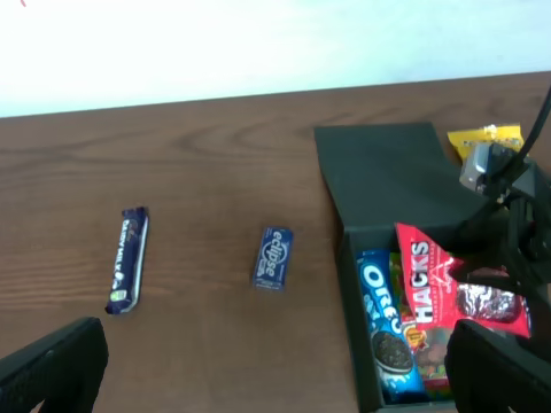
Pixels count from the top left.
Question: Would you agree or disagree with calling it a mistake to say the blue Cadbury Dairy Milk bar seen at (134, 230) is right of the gripper from the camera's view?
Answer: agree

Question: Which half of the frame is the better place to drop a tool that must not touch the blue Cadbury Dairy Milk bar seen at (134, 230), left or right?
Answer: right

